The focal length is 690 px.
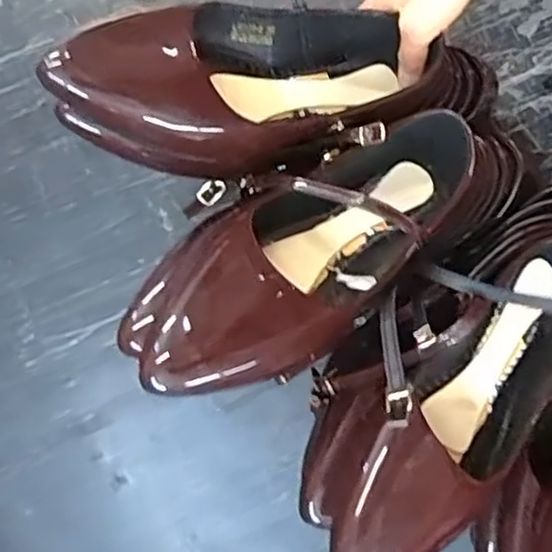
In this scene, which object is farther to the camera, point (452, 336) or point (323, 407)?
point (323, 407)

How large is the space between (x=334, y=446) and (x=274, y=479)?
185 millimetres

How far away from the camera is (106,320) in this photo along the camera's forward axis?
566mm

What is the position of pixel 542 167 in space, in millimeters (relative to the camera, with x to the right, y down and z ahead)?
(218, -88, 539)

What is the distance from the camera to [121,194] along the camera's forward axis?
568mm

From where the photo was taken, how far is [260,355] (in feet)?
1.04

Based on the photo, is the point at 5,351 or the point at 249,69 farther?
the point at 5,351

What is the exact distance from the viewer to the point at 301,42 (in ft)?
1.33

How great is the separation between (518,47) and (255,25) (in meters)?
0.27

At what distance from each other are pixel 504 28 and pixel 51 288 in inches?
16.73

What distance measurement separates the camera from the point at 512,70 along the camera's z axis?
54.2 cm

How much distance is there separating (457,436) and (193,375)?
168 millimetres

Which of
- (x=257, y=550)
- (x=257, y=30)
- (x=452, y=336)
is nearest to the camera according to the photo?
(x=452, y=336)

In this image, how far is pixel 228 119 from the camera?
364 millimetres

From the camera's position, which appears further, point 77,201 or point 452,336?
point 77,201

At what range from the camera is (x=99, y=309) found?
1.857 feet

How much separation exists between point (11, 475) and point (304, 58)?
38.4 cm

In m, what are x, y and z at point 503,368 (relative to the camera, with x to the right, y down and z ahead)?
(0.139, 0.056, 0.417)

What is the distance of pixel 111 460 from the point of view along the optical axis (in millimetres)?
557

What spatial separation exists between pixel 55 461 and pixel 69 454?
12mm

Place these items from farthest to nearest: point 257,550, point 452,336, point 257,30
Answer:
point 257,550, point 257,30, point 452,336

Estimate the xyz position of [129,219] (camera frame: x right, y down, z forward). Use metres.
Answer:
(-0.115, -0.047, 0.568)

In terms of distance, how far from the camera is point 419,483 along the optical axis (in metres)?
0.35
